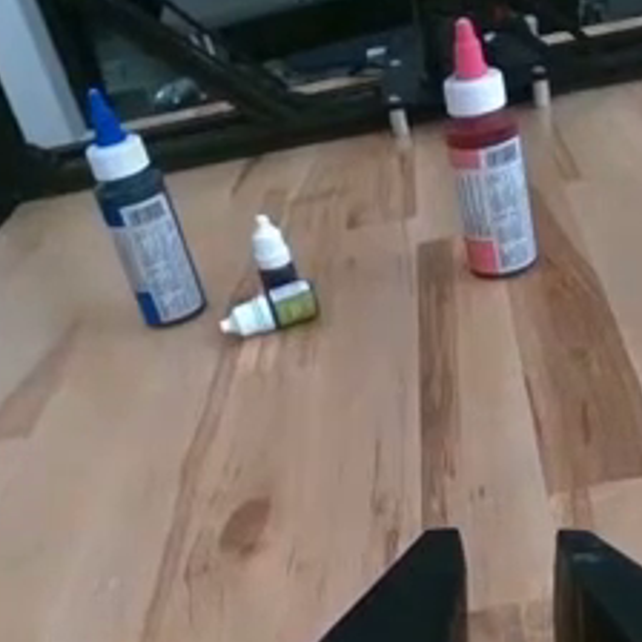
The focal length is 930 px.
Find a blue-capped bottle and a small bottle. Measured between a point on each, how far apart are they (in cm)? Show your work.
Blue-capped bottle: pixel (130, 184), depth ~ 45.4 cm
Small bottle: pixel (480, 133), depth ~ 42.8 cm
Offset in the image plane ~ 17.1 cm
Depth offset = 45.4 - 42.8 = 2.6 cm
Total distance = sqrt(offset in the image plane**2 + depth offset**2) = sqrt(17.1**2 + 2.6**2) = 17.3 cm
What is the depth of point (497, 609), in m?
0.283
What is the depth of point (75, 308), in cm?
54.7
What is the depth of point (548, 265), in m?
0.468
